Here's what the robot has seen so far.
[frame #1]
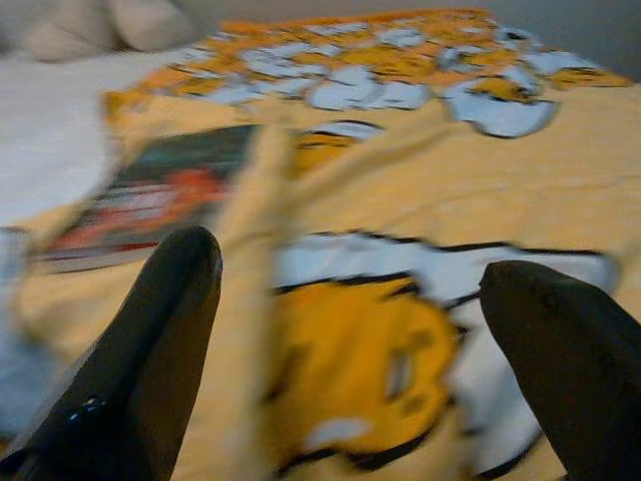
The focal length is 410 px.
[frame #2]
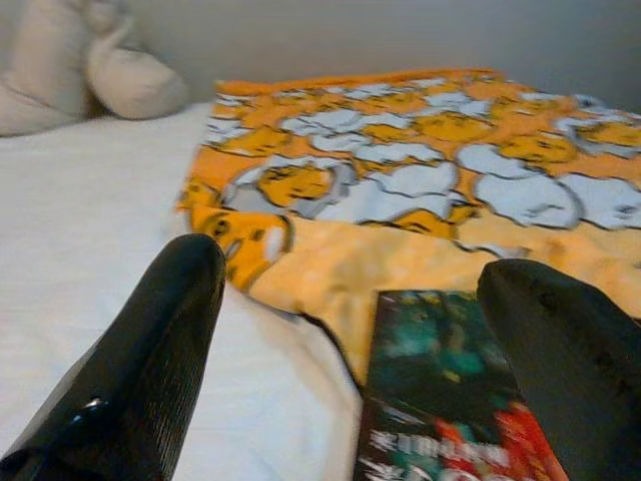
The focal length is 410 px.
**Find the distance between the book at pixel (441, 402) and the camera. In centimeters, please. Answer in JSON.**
{"estimate_cm": 21.7}

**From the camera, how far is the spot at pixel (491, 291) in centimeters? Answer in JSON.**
{"estimate_cm": 9.8}

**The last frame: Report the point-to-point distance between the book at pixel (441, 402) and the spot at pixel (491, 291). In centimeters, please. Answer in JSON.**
{"estimate_cm": 14.3}

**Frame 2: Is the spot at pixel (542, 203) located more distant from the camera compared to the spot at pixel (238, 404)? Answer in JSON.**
{"estimate": true}

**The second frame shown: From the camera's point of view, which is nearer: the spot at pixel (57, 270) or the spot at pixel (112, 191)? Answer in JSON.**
{"estimate": "spot at pixel (57, 270)"}

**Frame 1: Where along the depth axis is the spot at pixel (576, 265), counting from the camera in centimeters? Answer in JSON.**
{"estimate_cm": 25.2}

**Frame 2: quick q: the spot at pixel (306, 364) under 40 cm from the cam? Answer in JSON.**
{"estimate": true}

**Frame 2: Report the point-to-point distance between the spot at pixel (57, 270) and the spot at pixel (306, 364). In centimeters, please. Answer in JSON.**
{"estimate_cm": 29.4}

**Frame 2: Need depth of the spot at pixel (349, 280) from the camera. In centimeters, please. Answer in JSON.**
{"estimate_cm": 30.2}

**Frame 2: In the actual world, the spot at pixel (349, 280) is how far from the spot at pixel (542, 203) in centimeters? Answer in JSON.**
{"estimate_cm": 27.5}

